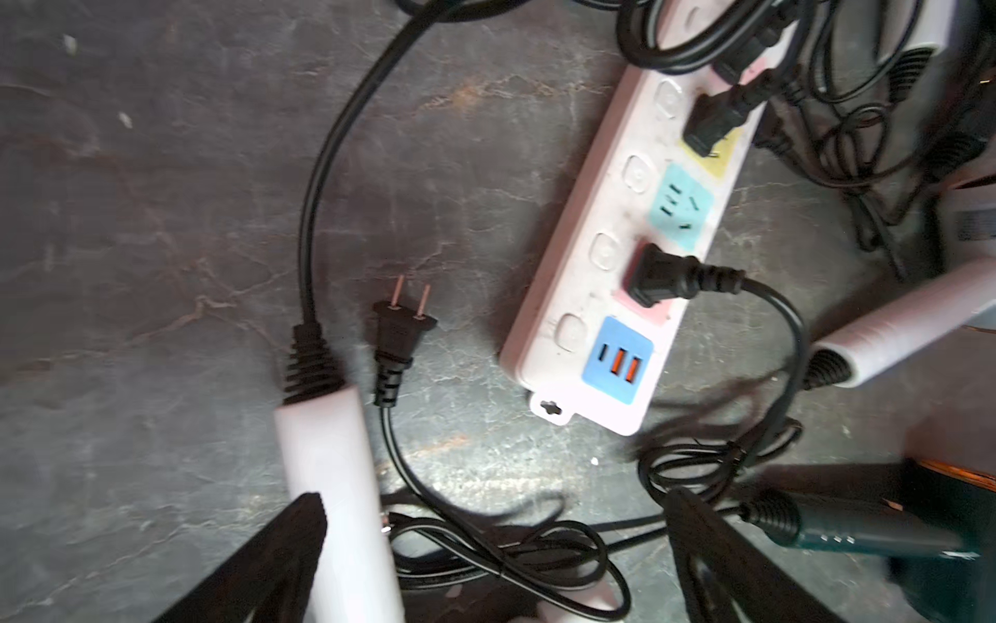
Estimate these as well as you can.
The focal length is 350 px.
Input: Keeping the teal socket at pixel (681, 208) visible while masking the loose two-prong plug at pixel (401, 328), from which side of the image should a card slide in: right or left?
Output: left
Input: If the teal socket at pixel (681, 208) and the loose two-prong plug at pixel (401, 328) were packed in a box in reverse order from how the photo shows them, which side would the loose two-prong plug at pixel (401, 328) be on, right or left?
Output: right
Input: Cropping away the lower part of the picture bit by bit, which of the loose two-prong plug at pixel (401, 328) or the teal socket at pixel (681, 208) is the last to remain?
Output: the teal socket
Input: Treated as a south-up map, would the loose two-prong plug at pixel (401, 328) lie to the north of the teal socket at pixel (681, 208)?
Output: yes
